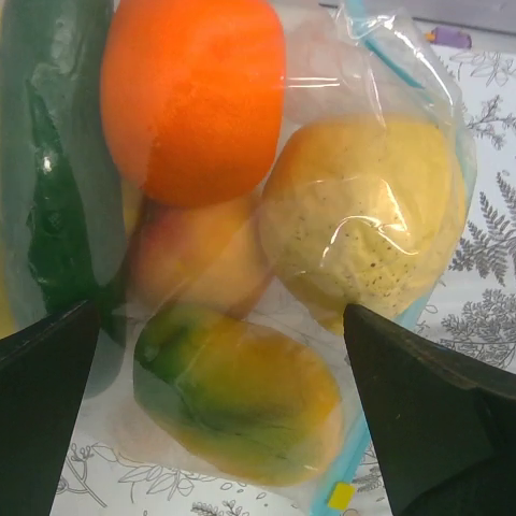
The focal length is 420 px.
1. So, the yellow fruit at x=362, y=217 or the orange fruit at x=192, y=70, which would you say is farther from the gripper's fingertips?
orange fruit
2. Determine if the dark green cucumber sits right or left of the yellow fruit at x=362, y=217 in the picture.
left
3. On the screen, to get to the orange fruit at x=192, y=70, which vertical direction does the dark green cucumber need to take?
up
